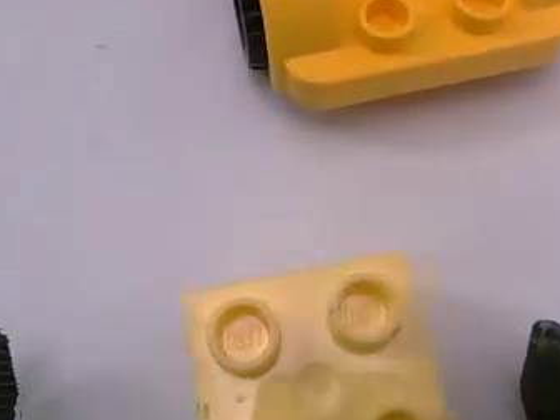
The side-to-side move that centers the gripper on the block at [324, 417] is 7 mm right.
